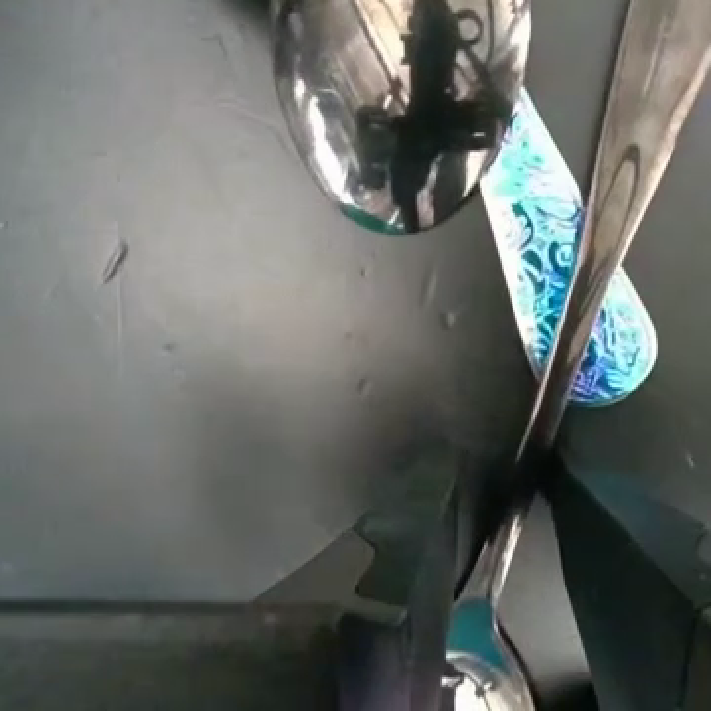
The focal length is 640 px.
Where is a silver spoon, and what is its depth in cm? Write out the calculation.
Position in the image: (362, 99)
Endpoints: (285, 116), (510, 116)
Size in the image = 510 - 285 = 225 px
Physical size: about 3.7 cm
Distance = focal length * physical size / size in the image = 640 * 3.7 / 225 = 10.5 cm
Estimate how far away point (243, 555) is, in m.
0.120
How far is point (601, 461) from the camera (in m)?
0.117
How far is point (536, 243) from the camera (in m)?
0.109
